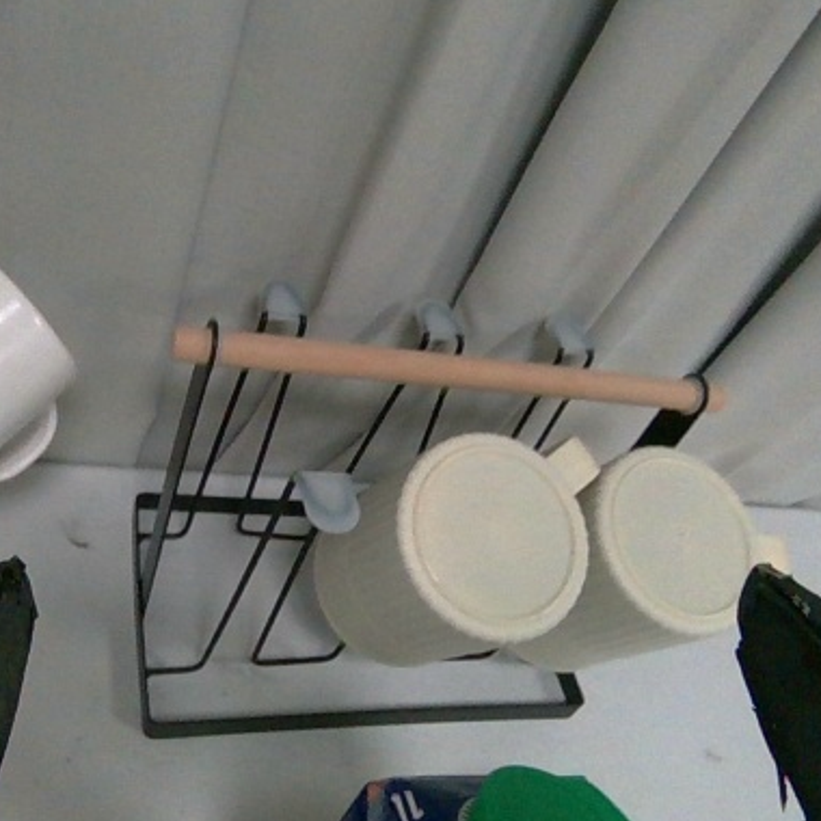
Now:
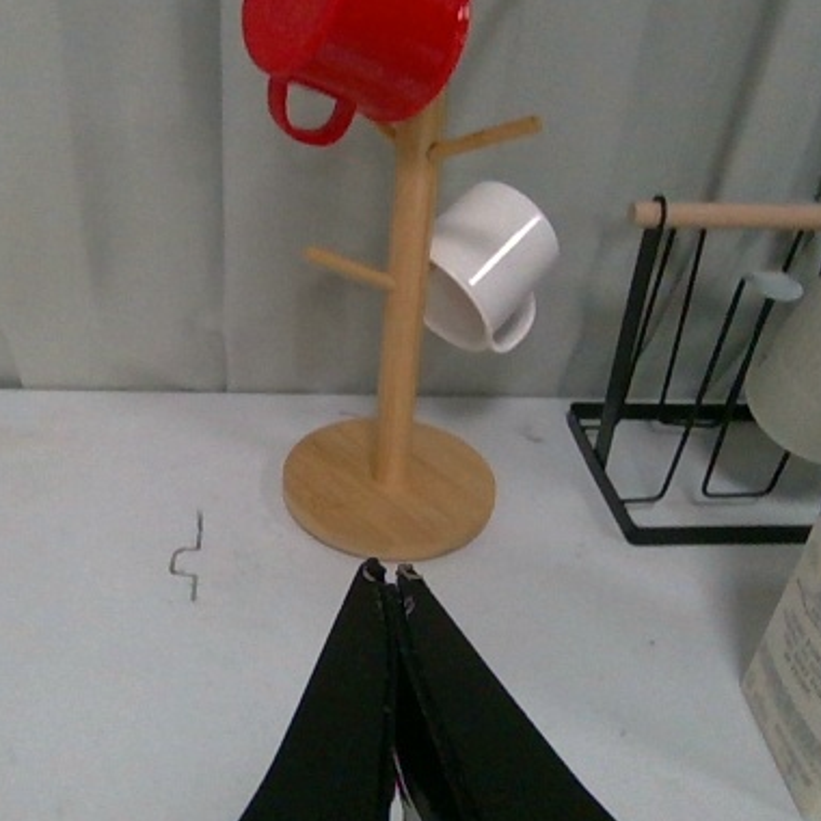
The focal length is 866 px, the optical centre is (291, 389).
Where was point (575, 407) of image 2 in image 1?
[141, 499]
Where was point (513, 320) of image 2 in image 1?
[17, 441]
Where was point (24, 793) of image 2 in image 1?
out of view
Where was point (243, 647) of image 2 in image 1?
out of view
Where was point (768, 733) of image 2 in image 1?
out of view
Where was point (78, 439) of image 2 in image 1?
out of view
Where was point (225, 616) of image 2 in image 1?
out of view
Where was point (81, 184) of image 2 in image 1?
out of view
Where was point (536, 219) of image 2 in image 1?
[32, 330]
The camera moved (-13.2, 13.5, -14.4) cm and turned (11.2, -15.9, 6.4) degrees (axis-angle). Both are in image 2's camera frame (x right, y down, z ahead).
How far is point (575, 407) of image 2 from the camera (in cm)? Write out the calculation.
Match in image 1: (141, 499)
Lens distortion: small
Corrected for the turn = (141, 499) rotated by (-11.2, 15.9, -6.4) degrees = (406, 680)
Shift in y = 680 - 407 = 273 px
Pixels from centre = 680 - 389 = 291 px
Depth = (focal length × move down - pixels from centre × move ahead) / shift = (866 × 13.5 - 291 × (-14.4)) / 273 = (11691 - (-4190.4)) / 273 = 15881.4 / 273 = 58.2 cm
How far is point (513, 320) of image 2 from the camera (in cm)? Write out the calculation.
Match in image 1: (17, 441)
Lens distortion: small
Corrected for the turn = (17, 441) rotated by (-11.2, 15.9, -6.4) degrees = (278, 626)
Shift in y = 626 - 320 = 306 px
Pixels from centre = 626 - 389 = 237 px
Depth = (focal length × move down - pixels from centre × move ahead) / shift = (866 × 13.5 - 237 × (-14.4)) / 306 = (11691 - (-3412.8)) / 306 = 15103.8 / 306 = 49.4 cm
